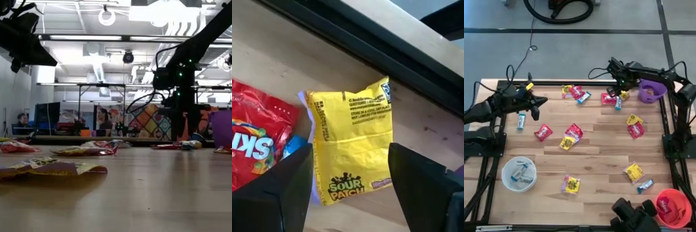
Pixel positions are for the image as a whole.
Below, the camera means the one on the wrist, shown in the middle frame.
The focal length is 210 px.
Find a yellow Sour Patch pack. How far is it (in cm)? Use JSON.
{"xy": [350, 139], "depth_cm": 12.7}
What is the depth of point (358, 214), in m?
0.161
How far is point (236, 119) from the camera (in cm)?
12.7
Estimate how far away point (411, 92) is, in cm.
15.1
